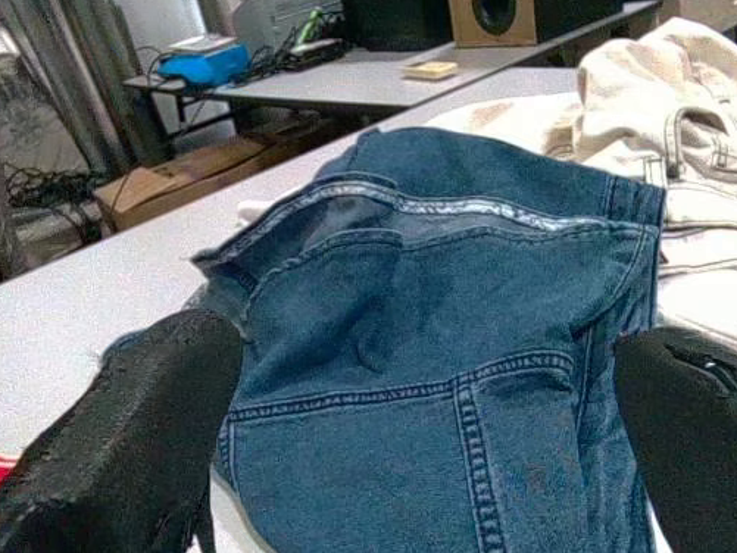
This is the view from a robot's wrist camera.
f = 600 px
camera range to the spot at (300,50): 136.5 cm.
the spot at (459,364) or the spot at (736,77) in front: The spot at (459,364).
the spot at (266,383) z-depth: 34.0 cm.
the spot at (574,387) distance from lens: 28.1 cm.
depth at the spot at (321,474): 27.4 cm.
the spot at (530,349) distance to camera: 28.7 cm.
Euclidean the spot at (266,383)–the spot at (300,50): 117.2 cm.
